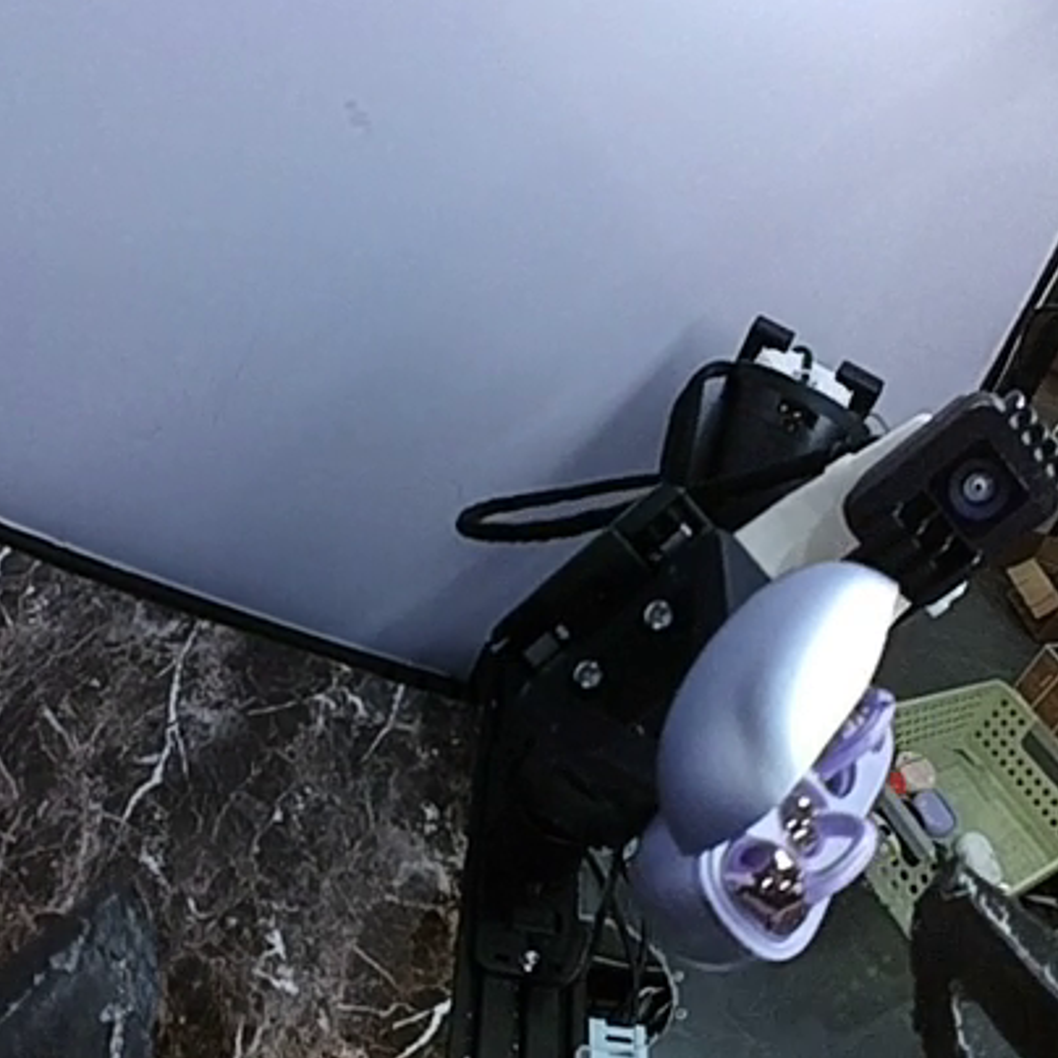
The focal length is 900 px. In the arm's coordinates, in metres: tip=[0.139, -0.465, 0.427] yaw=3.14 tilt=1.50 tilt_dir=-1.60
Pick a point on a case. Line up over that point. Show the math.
Case: at (779, 695)
Spot straight below the gripper: below the picture
Error right in the picture ≈ 0.028 m
Error up in the picture ≈ 0.031 m
Picture right, in the arm's axes = (cos(yaw), sin(yaw)) = (cos(3.14), sin(3.14)) = (-1.000, 0.002)
Picture up, in the arm's axes = (-sin(yaw), cos(yaw)) = (-0.002, -1.000)
Move = error right × picture right + error up × picture up = 0.028 × (-1.000, 0.002) + 0.031 × (-0.002, -1.000) = (-0.028, -0.031) m
Target = tip + move = (0.139, -0.465) + (-0.028, -0.031) = (0.111, -0.496) m
Distance to move = √((-0.028)² + (-0.031)²) = 0.042 m
Lined up to begin with (within 0.02 m)? 0.042 ≥ 0.02, so no
